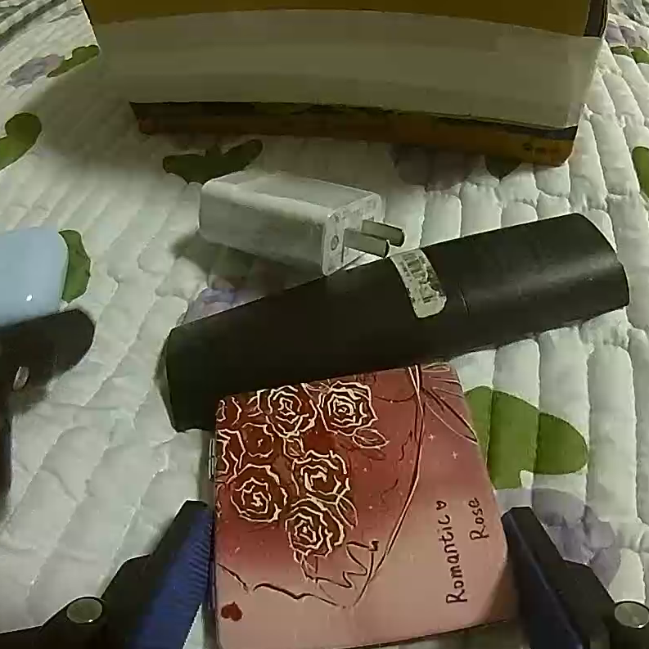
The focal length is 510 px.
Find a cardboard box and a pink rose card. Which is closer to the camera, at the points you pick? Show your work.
Cardboard box: at (357, 1), depth ≈ 13.7 cm
Pink rose card: at (357, 518), depth ≈ 11.0 cm
Compare the depths: 11.0 < 13.7
Closer to the camera: pink rose card
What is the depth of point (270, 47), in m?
0.162
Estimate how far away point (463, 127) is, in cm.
18.1
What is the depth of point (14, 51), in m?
0.252
